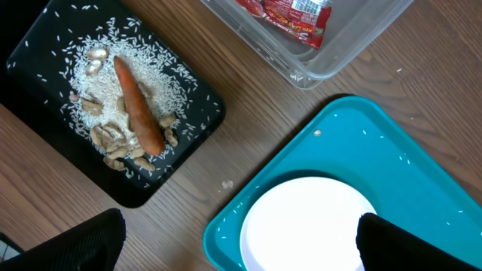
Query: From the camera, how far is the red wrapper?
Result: 0.273 meters
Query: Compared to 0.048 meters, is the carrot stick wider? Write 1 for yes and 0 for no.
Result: 0
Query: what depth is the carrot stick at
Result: 0.300 meters
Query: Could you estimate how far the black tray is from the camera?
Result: 0.318 meters
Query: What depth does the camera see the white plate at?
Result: 0.333 meters
